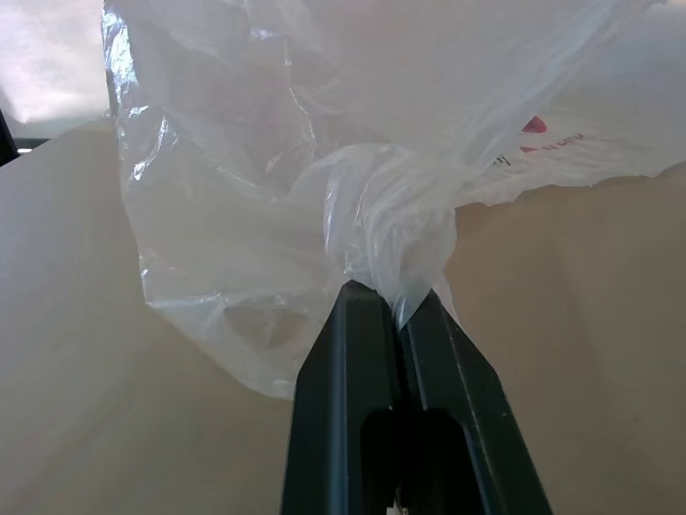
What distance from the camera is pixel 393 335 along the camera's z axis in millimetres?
71

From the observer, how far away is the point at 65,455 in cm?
12.9

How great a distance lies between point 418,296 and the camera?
7.5cm

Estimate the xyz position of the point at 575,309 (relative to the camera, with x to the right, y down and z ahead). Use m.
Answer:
(0.084, 0.018, 0.150)

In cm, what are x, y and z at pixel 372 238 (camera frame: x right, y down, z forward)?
(0.6, -0.4, 8.3)

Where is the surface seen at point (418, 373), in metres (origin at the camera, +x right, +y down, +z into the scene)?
(0.011, 0.017, 0.063)

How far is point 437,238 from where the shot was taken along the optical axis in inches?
3.27

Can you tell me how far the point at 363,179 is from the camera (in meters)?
0.099

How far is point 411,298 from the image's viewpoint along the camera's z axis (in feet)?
0.245

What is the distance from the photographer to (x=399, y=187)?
93mm

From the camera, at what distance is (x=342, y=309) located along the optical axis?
75 millimetres

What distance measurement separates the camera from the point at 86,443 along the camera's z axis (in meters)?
0.131
